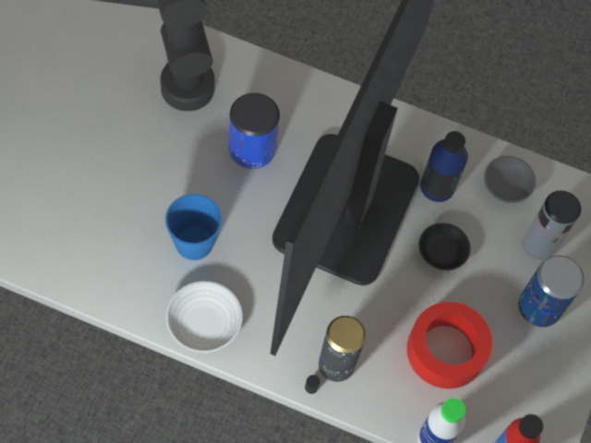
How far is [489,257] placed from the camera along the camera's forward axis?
5.887ft

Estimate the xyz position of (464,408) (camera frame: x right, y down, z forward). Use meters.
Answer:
(0.218, 0.242, 1.536)

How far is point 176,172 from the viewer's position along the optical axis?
1820 mm

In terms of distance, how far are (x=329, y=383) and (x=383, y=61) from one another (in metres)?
0.51

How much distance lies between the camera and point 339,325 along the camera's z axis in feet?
5.21

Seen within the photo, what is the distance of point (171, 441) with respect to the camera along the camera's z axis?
2.45 metres

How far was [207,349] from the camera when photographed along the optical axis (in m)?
1.69

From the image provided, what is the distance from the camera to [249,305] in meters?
1.73

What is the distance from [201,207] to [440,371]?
1.369 feet

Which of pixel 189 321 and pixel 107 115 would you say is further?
pixel 107 115

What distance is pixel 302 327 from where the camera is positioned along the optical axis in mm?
1726

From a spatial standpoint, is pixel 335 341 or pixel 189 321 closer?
pixel 335 341

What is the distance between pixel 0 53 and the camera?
1890mm

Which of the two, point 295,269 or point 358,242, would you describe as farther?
point 358,242

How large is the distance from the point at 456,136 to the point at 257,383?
0.46 metres

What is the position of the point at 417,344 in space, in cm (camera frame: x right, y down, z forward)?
(17.2, 17.4, 167.5)

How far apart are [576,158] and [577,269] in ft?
3.92

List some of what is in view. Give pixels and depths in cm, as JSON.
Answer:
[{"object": "can", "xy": [550, 291], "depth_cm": 164.3}]
